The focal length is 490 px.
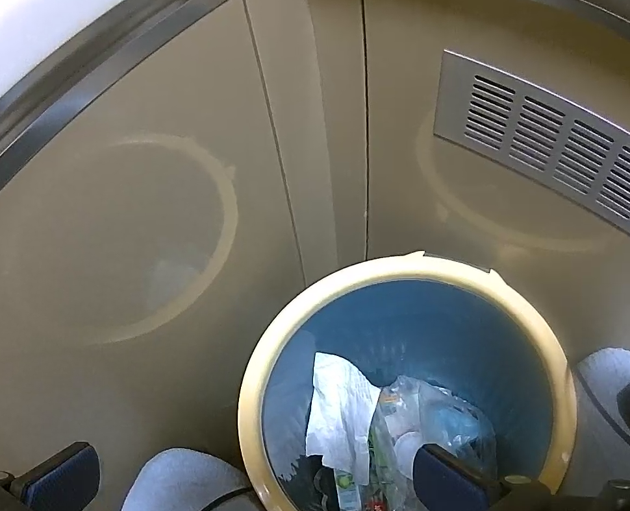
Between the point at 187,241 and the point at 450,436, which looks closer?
the point at 187,241

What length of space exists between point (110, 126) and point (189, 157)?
0.241 feet

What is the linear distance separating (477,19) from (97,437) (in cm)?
40.8

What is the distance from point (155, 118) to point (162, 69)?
0.098ft

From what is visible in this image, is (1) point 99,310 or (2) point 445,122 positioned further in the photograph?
(2) point 445,122

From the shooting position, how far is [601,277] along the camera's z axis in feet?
1.223

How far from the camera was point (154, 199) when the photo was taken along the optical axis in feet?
0.962

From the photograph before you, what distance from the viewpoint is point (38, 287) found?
233mm

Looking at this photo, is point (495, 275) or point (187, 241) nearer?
point (187, 241)

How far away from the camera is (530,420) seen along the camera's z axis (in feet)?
1.388

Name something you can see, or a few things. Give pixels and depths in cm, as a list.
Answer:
- white crumpled paper [338, 410]: 52.1 cm

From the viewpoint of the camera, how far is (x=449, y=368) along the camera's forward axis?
1.794 feet

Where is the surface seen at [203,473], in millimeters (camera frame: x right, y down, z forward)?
(-97, 192, 389)

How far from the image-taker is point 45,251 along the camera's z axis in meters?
0.231

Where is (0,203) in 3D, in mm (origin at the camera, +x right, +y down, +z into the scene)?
(-147, -30, 195)

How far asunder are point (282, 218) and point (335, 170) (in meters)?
0.087

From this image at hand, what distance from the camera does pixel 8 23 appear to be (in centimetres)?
15.3

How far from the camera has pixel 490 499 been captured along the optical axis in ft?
0.310
